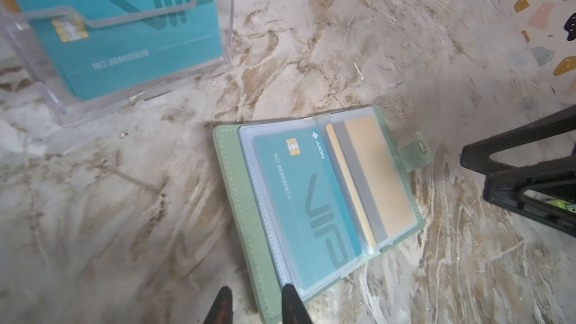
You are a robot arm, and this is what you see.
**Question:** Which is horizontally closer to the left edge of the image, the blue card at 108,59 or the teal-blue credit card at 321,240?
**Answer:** the blue card

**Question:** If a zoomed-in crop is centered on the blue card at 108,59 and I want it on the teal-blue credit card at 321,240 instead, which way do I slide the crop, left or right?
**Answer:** right

